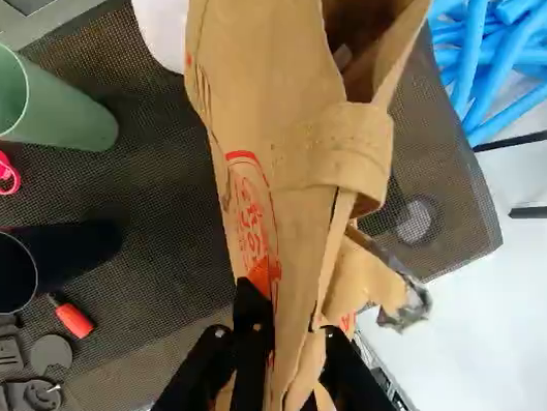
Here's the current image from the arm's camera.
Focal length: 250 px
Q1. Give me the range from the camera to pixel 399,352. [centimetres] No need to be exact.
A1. 113 cm

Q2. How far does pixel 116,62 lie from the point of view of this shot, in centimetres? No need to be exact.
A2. 39 cm

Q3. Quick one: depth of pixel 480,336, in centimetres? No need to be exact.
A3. 114 cm

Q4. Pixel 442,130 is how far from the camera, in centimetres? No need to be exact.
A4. 42 cm

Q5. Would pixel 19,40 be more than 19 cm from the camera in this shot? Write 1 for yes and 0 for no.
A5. 1

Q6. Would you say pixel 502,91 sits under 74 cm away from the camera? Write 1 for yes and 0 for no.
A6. 0

